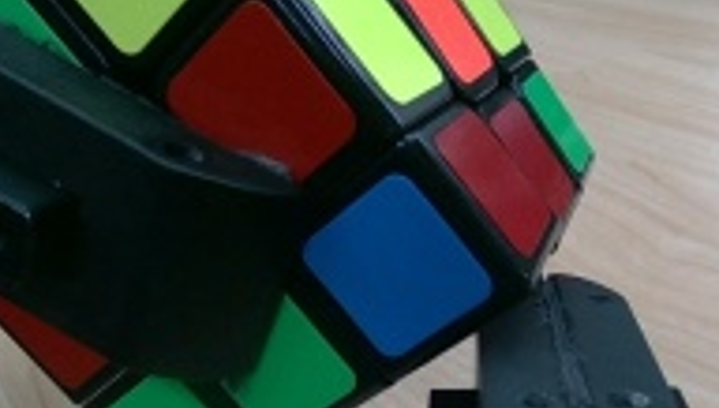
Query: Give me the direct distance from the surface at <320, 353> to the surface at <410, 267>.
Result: 1.4 cm
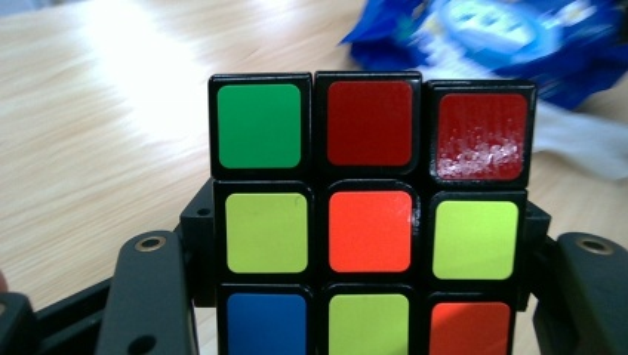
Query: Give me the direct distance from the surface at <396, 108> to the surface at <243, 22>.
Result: 29.9 cm
